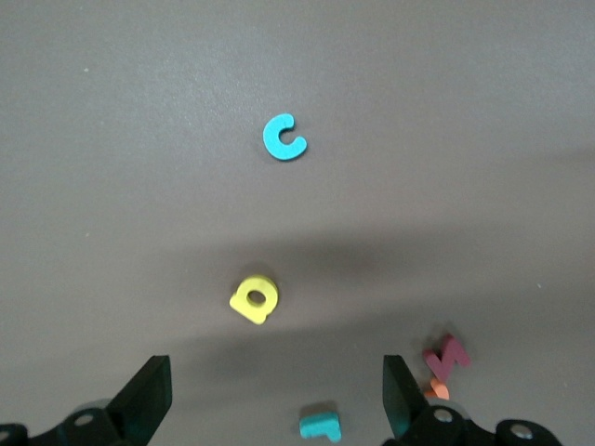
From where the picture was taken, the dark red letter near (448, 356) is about 23cm away.
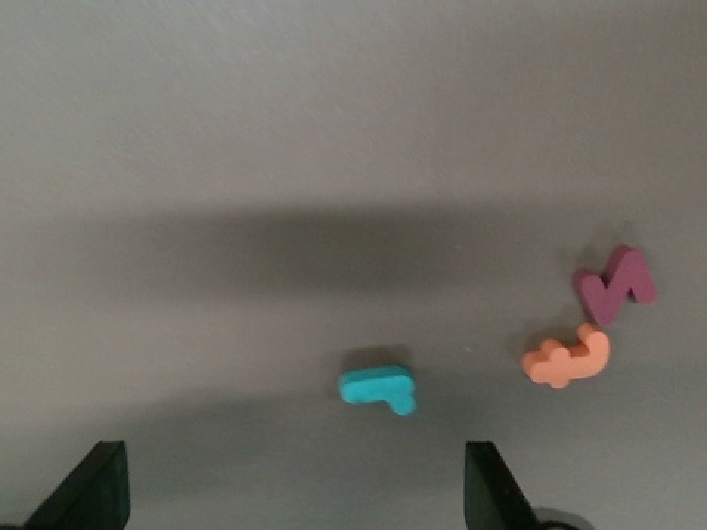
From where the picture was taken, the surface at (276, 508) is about 23cm away.
